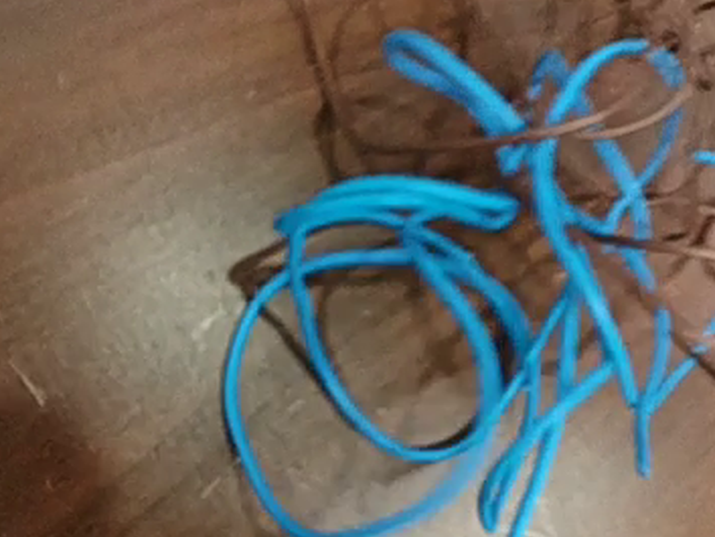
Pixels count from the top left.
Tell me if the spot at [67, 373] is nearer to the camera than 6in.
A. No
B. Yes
B.
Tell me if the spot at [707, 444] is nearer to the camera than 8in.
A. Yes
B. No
A.
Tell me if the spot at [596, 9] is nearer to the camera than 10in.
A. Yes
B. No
A.
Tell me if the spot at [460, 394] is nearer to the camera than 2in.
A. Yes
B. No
B.
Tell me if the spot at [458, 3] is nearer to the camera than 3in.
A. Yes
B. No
B.
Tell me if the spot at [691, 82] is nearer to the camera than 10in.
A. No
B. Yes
B.
